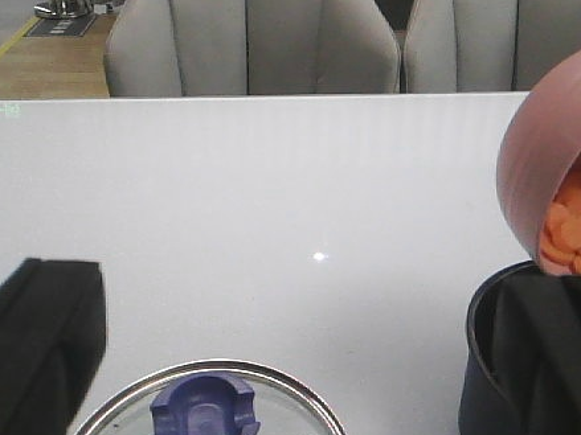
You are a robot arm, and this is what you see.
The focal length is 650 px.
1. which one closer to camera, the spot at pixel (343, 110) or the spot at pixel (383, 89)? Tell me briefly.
The spot at pixel (343, 110) is closer to the camera.
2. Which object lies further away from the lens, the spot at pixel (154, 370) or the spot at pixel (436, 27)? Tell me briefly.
I think the spot at pixel (436, 27).
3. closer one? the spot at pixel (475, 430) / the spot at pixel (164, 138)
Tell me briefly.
The spot at pixel (475, 430), it seems.
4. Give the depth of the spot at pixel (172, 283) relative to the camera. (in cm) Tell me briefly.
Approximately 54.6cm.
